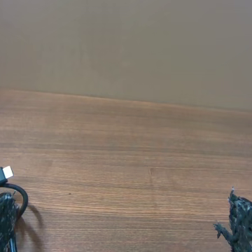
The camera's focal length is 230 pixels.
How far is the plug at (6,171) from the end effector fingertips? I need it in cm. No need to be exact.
Approximately 25 cm

